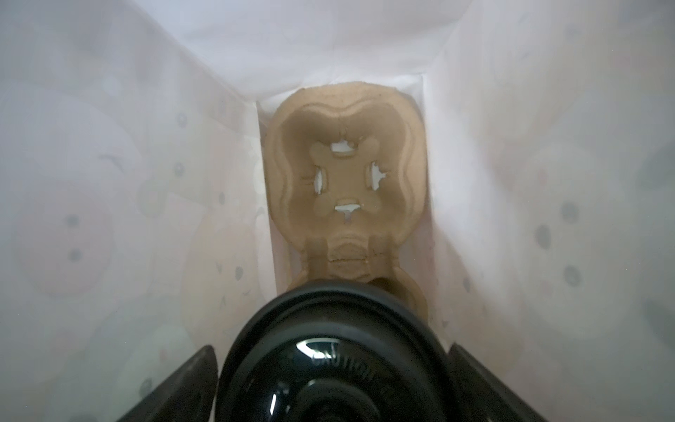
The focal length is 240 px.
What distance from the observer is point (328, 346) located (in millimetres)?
79

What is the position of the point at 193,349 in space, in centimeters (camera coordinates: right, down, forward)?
(-8.1, 7.0, 13.8)

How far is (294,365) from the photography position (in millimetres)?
79

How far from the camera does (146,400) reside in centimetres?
6.5

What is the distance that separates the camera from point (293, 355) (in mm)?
79

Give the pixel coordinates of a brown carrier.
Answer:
(347, 174)

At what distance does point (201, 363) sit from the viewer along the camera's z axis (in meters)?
0.082

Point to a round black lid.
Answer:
(332, 328)

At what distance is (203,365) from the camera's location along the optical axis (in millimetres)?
82

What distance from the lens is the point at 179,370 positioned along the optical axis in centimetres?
7.6

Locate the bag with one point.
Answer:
(110, 183)

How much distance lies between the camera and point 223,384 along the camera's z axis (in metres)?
0.086
